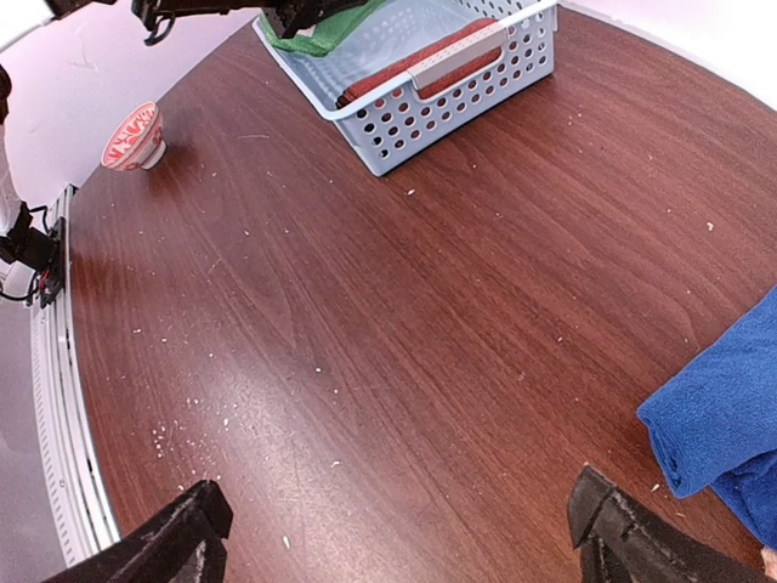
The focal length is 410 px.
> what is distance of the green towel located at (333,30) to the camera
I need it in millimeters. Leave out the unit.
320
> distance camera the light blue basket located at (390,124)
I need it in millimeters. Leave out the unit.
287
> Fingertips to the blue towel located at (710,422): how far? I need it in millimeters. Leave out the unit.
147
> vertical distance from gripper axis to the light blue basket (end-effector frame)? I need it in millimeters. Leave out the unit. Use signs: + is up.
83
> Does the green towel located at (333,30) lie left or right of the jaws?
left
